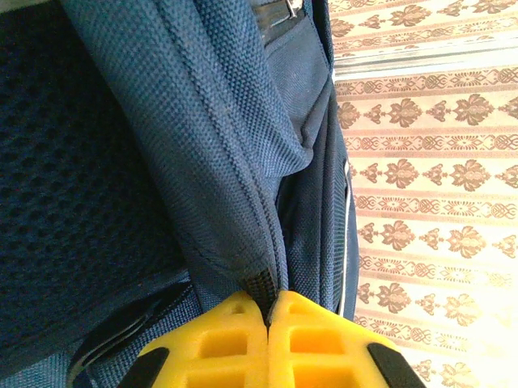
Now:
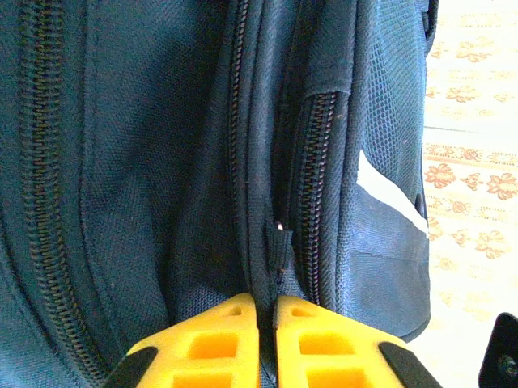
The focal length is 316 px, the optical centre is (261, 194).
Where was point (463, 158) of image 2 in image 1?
[425, 87]
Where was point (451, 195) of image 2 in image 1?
[419, 131]
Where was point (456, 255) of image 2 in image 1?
[435, 195]
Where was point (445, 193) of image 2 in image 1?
[412, 131]
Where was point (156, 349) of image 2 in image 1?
on the gripper
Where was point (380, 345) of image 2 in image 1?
on the gripper
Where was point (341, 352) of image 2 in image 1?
on the gripper
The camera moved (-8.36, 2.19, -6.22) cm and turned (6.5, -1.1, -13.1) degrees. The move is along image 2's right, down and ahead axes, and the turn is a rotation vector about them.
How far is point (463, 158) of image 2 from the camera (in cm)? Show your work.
Same point in image 1: (425, 87)
Lens distortion: small
Without the rotation = (425, 87) rotated by (-6.5, 1.1, 13.1) degrees = (444, 164)
Shift in x = 444 - 463 = -19 px
Pixels from centre = 444 - 261 = 183 px
Depth = (focal length × move right - pixels from centre × move ahead) / shift = (316 × (-8.36) - 183 × (-6.22)) / (-19) = (-2641.76 - (-1138.26)) / (-19) = -1503.5 / (-19) = 79.1 cm
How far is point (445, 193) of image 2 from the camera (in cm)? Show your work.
Same point in image 1: (412, 131)
Lens distortion: small
Without the rotation = (412, 131) rotated by (-6.5, 1.1, 13.1) degrees = (424, 203)
Shift in x = 424 - 445 = -21 px
Pixels from centre = 424 - 261 = 163 px
Depth = (focal length × move right - pixels from centre × move ahead) / shift = (316 × (-8.36) - 163 × (-6.22)) / (-21) = (-2641.76 - (-1013.86)) / (-21) = -1627.9 / (-21) = 77.5 cm
